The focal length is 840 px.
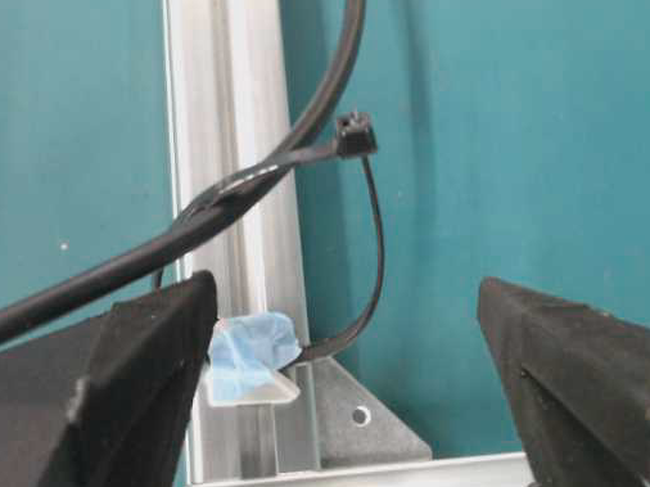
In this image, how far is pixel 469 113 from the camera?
273 millimetres

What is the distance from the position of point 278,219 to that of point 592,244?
11.1 centimetres

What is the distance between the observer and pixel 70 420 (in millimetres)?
79

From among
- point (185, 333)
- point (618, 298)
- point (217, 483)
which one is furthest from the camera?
point (618, 298)

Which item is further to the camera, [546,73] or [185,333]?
[546,73]

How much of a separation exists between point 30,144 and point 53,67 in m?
0.025

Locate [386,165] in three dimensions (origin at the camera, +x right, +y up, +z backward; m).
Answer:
(0.019, 0.024, -0.260)

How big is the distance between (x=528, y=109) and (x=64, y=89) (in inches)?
5.80

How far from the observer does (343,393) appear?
0.208 m

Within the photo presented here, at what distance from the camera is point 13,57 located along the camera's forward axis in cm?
24.3

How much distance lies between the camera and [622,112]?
287mm

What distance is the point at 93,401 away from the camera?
85mm

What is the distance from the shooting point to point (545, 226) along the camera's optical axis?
0.873ft

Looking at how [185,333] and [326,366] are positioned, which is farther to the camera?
[326,366]

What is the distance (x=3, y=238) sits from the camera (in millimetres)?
227

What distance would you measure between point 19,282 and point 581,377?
0.167 m

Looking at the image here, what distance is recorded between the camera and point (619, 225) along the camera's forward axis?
273 millimetres

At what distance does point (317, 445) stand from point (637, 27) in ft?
0.646

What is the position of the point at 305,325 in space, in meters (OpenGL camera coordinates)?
(-0.005, -0.020, -0.206)

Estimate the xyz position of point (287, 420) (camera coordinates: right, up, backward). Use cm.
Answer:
(-0.9, -4.2, -19.9)

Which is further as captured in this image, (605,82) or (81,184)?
(605,82)

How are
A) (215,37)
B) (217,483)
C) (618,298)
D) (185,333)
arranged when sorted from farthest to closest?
(618,298) → (215,37) → (217,483) → (185,333)

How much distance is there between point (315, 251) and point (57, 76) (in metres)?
0.090
